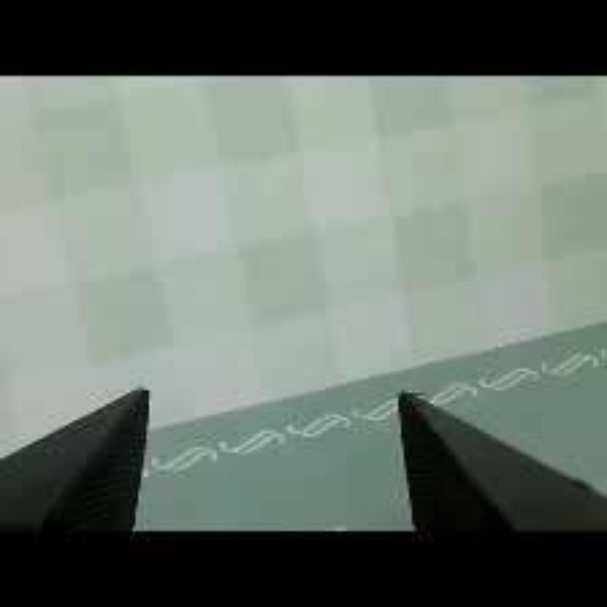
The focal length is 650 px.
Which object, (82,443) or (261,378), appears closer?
(82,443)

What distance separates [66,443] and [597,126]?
0.325 meters

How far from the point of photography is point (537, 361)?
34.2 cm

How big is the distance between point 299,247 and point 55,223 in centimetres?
11.4

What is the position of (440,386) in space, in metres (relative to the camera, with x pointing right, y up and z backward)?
(0.081, -0.037, -0.336)

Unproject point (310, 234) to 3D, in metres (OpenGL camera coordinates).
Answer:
(0.013, 0.039, -0.315)

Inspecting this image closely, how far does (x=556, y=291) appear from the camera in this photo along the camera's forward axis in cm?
33.8

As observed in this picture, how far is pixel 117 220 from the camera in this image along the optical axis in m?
0.301

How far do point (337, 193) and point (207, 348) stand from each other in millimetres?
98

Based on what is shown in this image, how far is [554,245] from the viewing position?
335mm

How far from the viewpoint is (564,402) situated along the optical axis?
348 mm

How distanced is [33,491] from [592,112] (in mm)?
336

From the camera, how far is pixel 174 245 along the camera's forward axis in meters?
0.306

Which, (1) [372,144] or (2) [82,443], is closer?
(2) [82,443]

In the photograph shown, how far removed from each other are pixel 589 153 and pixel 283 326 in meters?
0.179

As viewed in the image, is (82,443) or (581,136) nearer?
(82,443)

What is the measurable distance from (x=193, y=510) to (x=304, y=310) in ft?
0.378

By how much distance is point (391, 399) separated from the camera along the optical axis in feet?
1.094

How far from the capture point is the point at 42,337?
303 millimetres

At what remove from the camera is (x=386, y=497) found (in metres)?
0.340

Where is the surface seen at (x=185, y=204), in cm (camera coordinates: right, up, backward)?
(-4.6, 5.1, -30.4)
